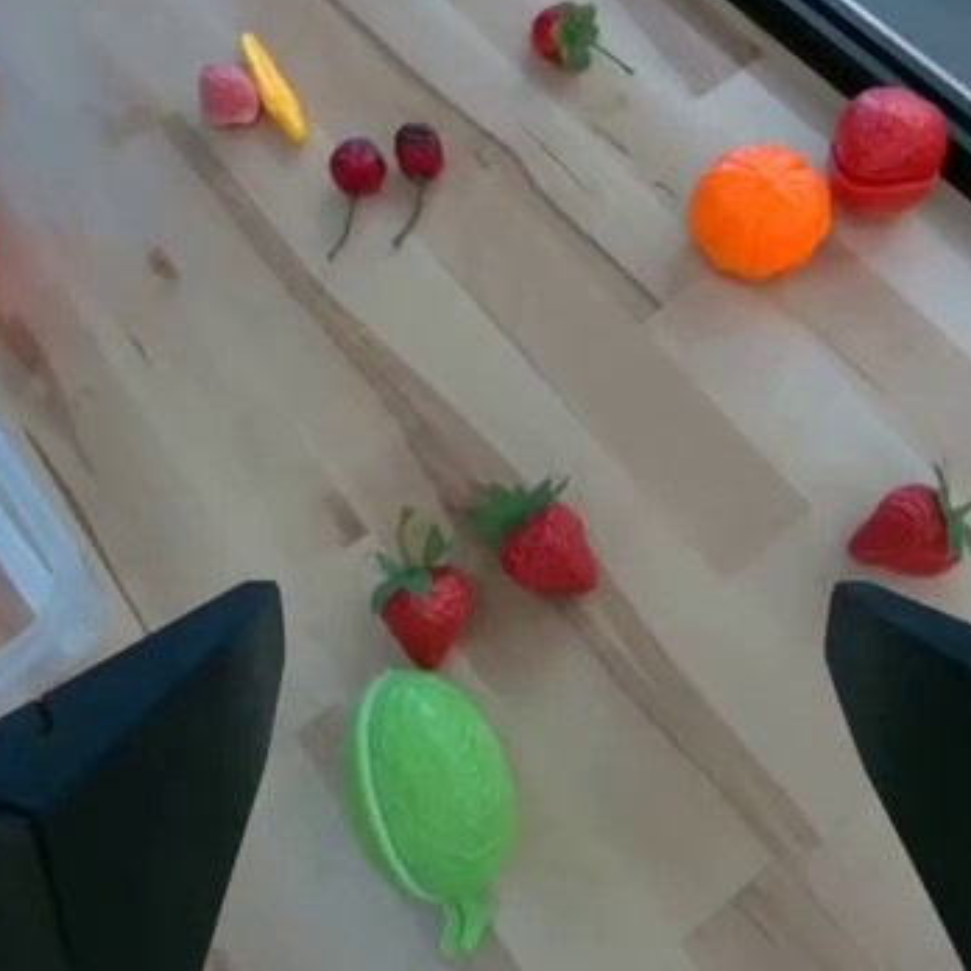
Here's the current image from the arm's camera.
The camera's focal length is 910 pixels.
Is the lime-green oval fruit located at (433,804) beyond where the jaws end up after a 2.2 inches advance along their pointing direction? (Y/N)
Y

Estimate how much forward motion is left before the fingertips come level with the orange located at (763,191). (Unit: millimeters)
Roughly 254 millimeters

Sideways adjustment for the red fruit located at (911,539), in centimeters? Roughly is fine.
13 centimeters right

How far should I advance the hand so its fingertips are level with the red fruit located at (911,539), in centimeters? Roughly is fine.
Roughly 18 centimeters

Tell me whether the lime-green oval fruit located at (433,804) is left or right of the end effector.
Left

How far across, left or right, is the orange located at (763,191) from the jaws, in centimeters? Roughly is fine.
9 centimeters right

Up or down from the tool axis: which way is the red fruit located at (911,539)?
Down

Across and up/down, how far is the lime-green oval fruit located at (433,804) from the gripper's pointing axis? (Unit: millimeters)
29 millimeters left and 131 millimeters down

